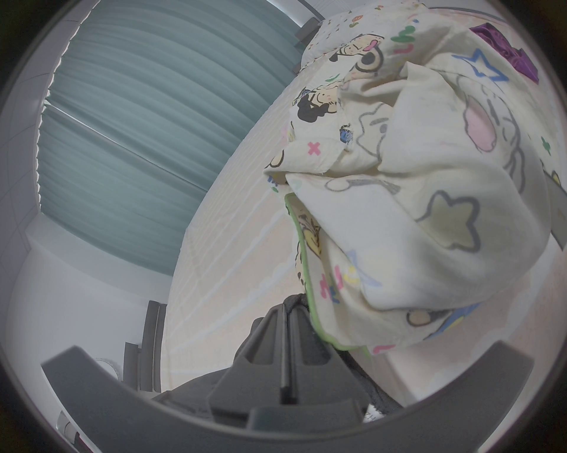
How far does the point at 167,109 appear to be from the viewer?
86.5cm

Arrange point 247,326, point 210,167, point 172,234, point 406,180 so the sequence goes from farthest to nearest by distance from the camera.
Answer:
point 172,234
point 210,167
point 247,326
point 406,180

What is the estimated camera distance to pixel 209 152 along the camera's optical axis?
1.212 metres

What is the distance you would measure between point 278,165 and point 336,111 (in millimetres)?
76

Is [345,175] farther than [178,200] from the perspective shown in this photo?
No

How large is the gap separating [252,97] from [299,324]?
1.495 metres

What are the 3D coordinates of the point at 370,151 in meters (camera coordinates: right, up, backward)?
(0.050, 0.043, -0.074)

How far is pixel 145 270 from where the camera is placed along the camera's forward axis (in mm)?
1798

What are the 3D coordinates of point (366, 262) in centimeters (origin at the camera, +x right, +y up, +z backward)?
(3.3, -1.4, -5.5)

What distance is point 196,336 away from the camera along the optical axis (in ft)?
0.899

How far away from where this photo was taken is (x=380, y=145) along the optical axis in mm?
68

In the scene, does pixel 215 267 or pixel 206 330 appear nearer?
pixel 206 330

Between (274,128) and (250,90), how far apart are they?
3.175ft

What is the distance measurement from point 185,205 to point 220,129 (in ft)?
2.808

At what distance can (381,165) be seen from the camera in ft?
0.238

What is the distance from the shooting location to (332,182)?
0.078m

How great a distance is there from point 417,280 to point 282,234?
0.169 m

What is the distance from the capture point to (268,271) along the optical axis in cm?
19.3

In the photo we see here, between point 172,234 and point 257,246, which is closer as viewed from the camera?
point 257,246

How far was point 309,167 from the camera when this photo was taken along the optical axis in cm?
8.3

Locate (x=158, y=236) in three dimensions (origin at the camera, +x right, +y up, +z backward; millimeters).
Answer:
(-1587, -117, -1605)

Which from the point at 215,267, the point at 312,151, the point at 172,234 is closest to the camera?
the point at 312,151

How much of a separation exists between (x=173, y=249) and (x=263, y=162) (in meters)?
2.093
